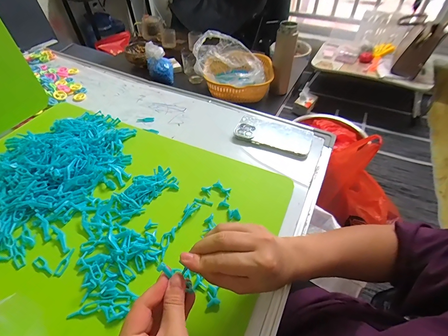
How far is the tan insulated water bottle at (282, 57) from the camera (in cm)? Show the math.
Endpoints: (289, 20), (276, 94)
True size ≈ 24.2 cm
Size in the image = √((289 − 276)² + (94 − 20)²) = 75 px
Focal length ≈ 240 px
Depth = focal length × true size ÷ size in the image = 240 × 24.2 ÷ 75 = 77.4 cm
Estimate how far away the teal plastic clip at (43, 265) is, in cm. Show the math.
Endpoints: (35, 258), (51, 275)
True size ≈ 3.3 cm
Size in the image = √((51 − 35)² + (275 − 258)²) = 23 px
Depth = focal length × true size ÷ size in the image = 240 × 3.3 ÷ 23 = 34.4 cm
